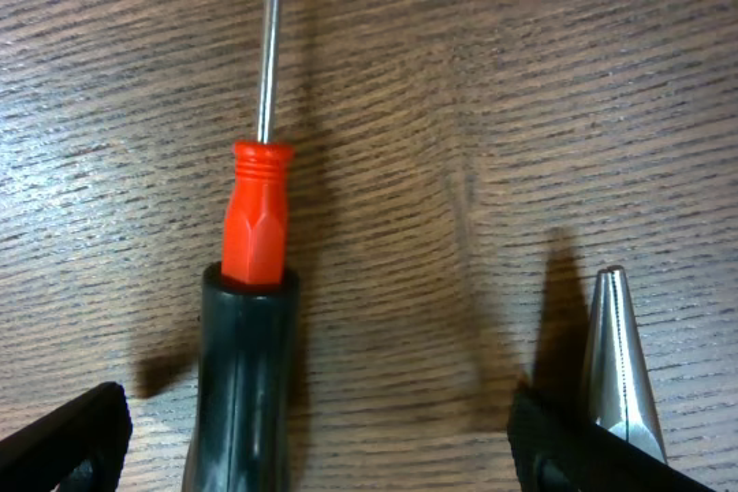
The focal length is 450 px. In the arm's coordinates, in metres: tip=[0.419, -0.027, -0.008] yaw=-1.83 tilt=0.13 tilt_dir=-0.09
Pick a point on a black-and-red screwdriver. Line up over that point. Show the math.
Black-and-red screwdriver: at (238, 453)
Spot straight below the gripper: (318, 395)
Gap right in the image ≈ -0.015 m
Gap up in the image ≈ 0.000 m
Image right, in the arm's axes = (cos(yaw), sin(yaw)) = (cos(-1.83), sin(-1.83)) = (-0.256, -0.967)
Image up, in the arm's axes = (-sin(yaw), cos(yaw)) = (0.967, -0.256)
Move = gap right * image right + gap up * image up = -0.015 * (-0.256, -0.967) + 0.000 * (0.967, -0.256) = (0.004, 0.015) m
Goal = tip + move = (0.419, -0.027) + (0.004, 0.015) = (0.423, -0.012) m
Length of the move = sqrt(0.004^2 + 0.015^2) = 0.016 m
Lined up to begin with (within 0.02 m)? 0.016 < 0.02, so yes
